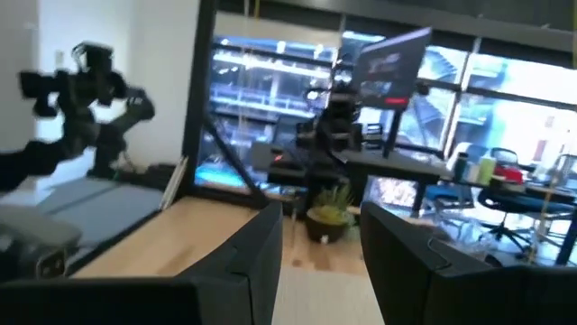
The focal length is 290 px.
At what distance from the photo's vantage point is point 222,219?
2.312 feet

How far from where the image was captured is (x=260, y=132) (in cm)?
336.5

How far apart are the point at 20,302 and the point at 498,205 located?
11.602 ft

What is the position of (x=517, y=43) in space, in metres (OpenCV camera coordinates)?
(2.384, -1.265, 3.063)

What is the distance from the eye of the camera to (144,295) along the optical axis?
36 millimetres

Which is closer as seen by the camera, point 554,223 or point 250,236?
point 250,236

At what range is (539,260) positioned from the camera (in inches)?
108.04

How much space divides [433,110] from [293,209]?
3016mm

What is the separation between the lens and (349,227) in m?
0.685

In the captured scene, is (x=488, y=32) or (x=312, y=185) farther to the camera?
(x=488, y=32)

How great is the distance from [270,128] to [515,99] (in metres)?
2.719

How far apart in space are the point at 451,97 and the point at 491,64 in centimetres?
52.4

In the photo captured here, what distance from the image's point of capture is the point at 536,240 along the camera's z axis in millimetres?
2894

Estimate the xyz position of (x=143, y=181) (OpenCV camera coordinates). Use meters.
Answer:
(-0.421, 0.049, 0.830)

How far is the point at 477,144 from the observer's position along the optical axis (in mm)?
3297

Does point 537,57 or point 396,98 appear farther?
point 537,57

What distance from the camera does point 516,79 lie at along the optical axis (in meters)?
3.143

